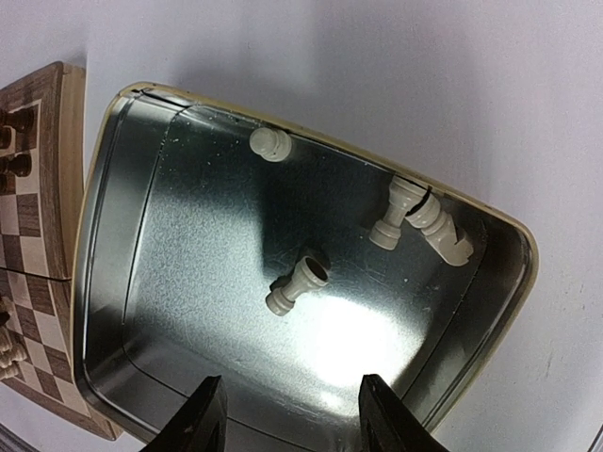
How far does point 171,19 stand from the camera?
0.521ft

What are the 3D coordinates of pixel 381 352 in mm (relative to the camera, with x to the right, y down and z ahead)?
(48, 70, 165)

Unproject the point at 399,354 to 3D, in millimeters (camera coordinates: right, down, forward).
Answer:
(58, 71, 163)

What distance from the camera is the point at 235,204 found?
168 mm

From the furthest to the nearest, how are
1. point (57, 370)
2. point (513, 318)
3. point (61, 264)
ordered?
point (57, 370)
point (61, 264)
point (513, 318)

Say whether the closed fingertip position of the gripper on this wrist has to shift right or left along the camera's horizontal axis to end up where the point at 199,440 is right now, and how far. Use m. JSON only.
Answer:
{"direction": "left", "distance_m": 0.024}

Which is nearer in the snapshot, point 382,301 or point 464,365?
point 464,365

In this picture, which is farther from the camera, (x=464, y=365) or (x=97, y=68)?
(x=97, y=68)

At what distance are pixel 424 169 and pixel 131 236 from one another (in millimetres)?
164

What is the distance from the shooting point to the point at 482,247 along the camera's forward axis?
0.14m

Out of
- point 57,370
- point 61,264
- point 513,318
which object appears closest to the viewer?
point 513,318

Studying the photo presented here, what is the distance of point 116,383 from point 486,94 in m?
0.27

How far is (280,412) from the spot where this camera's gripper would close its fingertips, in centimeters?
11.4

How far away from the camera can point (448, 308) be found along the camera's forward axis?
0.15 m

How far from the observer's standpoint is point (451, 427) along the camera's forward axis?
168 mm

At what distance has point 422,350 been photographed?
0.16 m

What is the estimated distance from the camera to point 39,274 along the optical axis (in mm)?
177

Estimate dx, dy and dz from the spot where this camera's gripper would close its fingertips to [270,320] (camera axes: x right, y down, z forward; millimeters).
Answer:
(-13, 0, 81)

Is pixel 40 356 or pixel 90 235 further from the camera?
pixel 40 356

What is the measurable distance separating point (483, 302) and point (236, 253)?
0.419ft

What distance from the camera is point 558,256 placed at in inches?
5.55

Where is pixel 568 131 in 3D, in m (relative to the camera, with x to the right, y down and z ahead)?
(0.152, -0.053, 0.130)

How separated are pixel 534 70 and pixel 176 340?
26.7cm

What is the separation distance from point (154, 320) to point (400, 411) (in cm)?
16.9

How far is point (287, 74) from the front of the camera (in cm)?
15.4

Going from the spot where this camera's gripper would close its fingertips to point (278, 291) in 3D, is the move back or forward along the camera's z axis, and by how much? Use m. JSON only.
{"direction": "forward", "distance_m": 0.066}

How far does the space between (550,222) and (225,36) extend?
20.6cm
